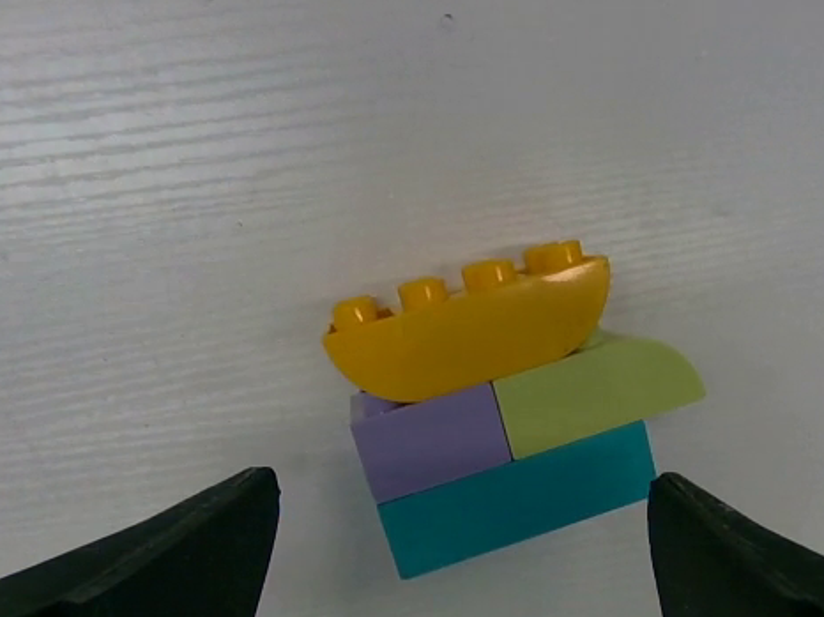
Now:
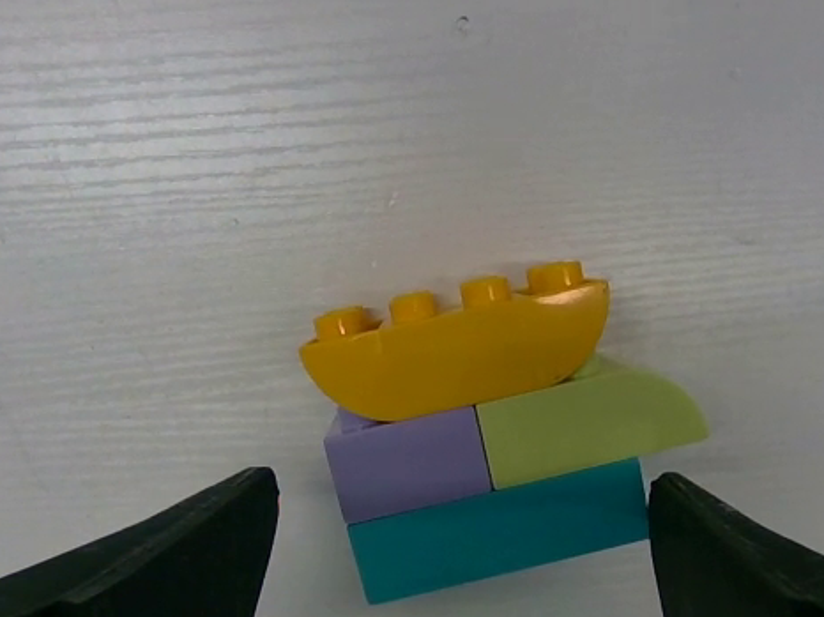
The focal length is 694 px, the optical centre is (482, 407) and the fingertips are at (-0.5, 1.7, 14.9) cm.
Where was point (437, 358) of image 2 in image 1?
[454, 339]
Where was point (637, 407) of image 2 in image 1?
[641, 373]
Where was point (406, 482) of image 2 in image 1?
[431, 459]
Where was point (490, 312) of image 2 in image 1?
[500, 292]
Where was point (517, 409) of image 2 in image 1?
[530, 383]
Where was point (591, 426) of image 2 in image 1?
[600, 394]
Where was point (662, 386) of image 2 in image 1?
[661, 352]
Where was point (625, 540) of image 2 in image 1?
[635, 497]
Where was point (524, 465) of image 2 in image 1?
[539, 435]
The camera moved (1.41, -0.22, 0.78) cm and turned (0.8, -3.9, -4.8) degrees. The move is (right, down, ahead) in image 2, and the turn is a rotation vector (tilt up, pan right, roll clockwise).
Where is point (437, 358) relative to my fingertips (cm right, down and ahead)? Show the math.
Same point in image 1: (454, 339)
Lens distortion: small
Without the rotation = (454, 339) rotated by (-0.8, 3.9, 4.8) degrees = (507, 349)
Parallax in x = 507 - 437 = 70 px
Pixels from centre = 507 - 482 = 25 px
Depth = (focal length * move right - pixels from centre * move ahead) / parallax = (694 * 1.41 - 25 * 0.78) / 70 = (978.54 - 19.5) / 70 = 959.04 / 70 = 13.7 cm
Right of the camera = (x - centre x) * depth / focal length = (437 - 482) * 13.7 / 694 = -0.9 cm
Down from the camera = (y - centre y) * depth / focal length = (358 - 407) * 13.7 / 694 = -1.0 cm
From the fingertips = (right, down, depth) - fingertips = (-0.9, -1.0, 13.7) - (-0.5, 1.7, 14.9) = (-0.4, -2.7, -1.2) cm
Between the fingers? no
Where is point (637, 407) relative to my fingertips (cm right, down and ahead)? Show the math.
Same point in image 1: (641, 373)
Lens distortion: small
Without the rotation = (641, 373) rotated by (-0.8, 3.9, 4.8) degrees = (693, 398)
Parallax in x = 693 - 637 = 56 px
Pixels from centre = 693 - 482 = 211 px
Depth = (focal length * move right - pixels from centre * move ahead) / parallax = (694 * 1.41 - 211 * 0.78) / 56 = (978.54 - 164.58) / 56 = 813.96 / 56 = 14.5 cm
Right of the camera = (x - centre x) * depth / focal length = (637 - 482) * 14.5 / 694 = 3.2 cm
Down from the camera = (y - centre y) * depth / focal length = (407 - 407) * 14.5 / 694 = 0.0 cm
From the fingertips = (right, down, depth) - fingertips = (3.2, 0.0, 14.5) - (-0.5, 1.7, 14.9) = (3.7, -1.7, -0.4) cm
Between the fingers? maybe
